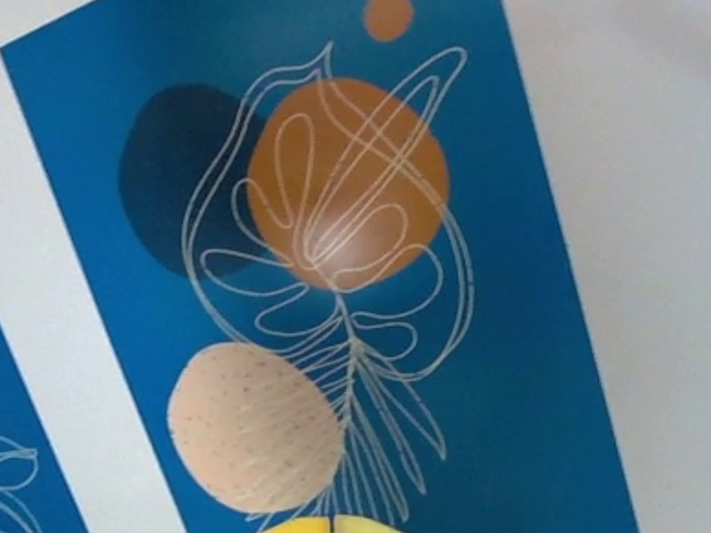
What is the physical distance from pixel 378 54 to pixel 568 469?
13.56 inches

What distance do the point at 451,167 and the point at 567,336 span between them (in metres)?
0.149

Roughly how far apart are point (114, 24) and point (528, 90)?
1.088 ft

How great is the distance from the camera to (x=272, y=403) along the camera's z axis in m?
0.626

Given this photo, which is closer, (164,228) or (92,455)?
(164,228)

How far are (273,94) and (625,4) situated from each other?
25.0 centimetres

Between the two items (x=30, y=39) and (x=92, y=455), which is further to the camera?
(x=92, y=455)

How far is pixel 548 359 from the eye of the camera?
0.539m

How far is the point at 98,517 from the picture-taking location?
730 mm

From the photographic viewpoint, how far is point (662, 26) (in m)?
0.462

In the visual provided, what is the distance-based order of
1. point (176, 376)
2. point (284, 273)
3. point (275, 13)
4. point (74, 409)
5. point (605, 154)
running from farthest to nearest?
point (74, 409) → point (176, 376) → point (284, 273) → point (275, 13) → point (605, 154)

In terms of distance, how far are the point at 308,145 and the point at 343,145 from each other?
28 millimetres

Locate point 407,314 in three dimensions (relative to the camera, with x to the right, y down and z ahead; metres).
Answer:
(0.040, 0.038, 0.565)

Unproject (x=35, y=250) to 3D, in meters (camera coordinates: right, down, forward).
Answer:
(-0.301, -0.015, 0.664)

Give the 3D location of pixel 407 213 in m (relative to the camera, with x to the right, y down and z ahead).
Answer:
(0.039, -0.039, 0.544)

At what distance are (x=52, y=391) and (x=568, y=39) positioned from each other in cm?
56.6

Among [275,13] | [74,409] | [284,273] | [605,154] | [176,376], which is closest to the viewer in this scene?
[605,154]

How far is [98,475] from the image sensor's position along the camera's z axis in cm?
71.4

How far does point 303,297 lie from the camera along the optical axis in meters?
0.589

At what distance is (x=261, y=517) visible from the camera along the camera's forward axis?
0.663m

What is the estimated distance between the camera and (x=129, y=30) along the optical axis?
1.896ft

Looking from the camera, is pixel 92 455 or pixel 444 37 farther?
pixel 92 455

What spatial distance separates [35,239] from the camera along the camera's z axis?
2.167ft
